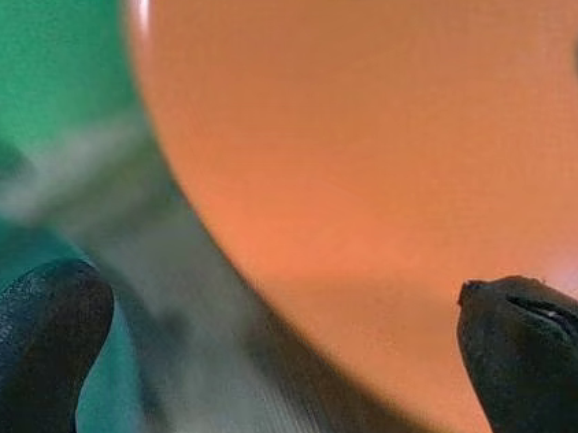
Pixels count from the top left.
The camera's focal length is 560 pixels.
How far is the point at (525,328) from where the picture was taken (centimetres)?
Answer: 8.4
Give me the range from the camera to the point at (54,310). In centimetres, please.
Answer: 7.5
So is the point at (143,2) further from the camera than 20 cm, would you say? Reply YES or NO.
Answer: NO.
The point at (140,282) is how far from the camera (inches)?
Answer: 7.9
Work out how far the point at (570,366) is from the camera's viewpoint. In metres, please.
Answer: 0.073
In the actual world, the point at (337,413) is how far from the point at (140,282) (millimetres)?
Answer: 91
